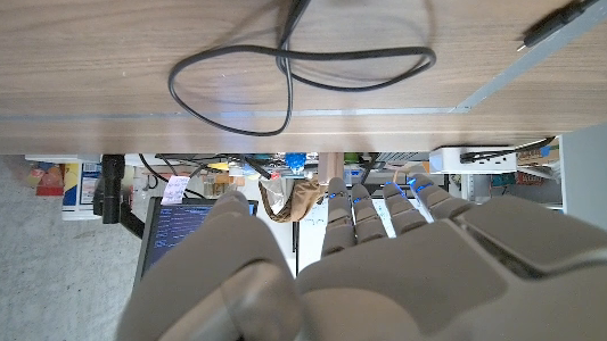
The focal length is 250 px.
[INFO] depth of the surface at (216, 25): 16 cm
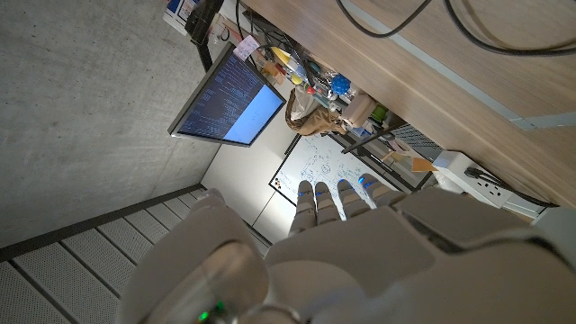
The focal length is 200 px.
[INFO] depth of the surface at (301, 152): 207 cm
